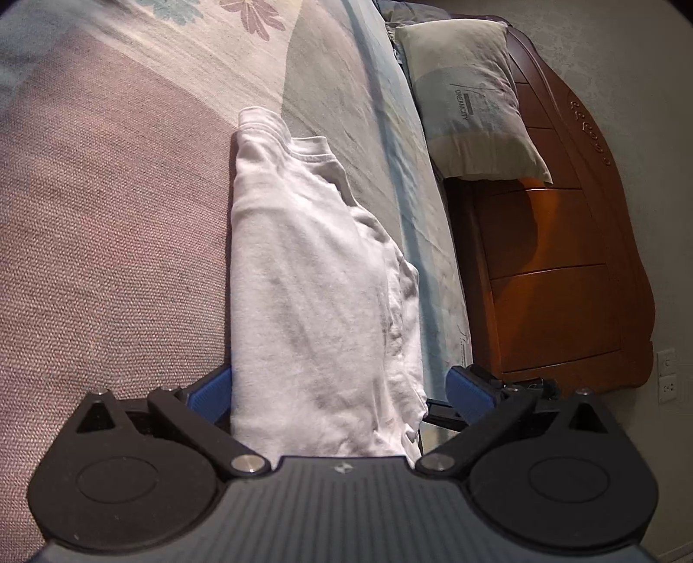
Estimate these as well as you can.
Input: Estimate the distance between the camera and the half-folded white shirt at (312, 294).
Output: 18.9 centimetres from the camera.
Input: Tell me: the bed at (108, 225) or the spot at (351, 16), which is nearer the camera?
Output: The nearer one is the bed at (108, 225).
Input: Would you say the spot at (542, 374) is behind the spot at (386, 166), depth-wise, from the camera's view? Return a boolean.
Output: True
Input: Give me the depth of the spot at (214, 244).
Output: Maybe 15.1 centimetres.
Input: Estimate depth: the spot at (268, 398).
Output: Its depth is about 14.4 centimetres.
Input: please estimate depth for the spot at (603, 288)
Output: That's 71.3 centimetres.
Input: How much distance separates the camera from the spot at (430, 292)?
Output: Roughly 50.4 centimetres from the viewpoint.
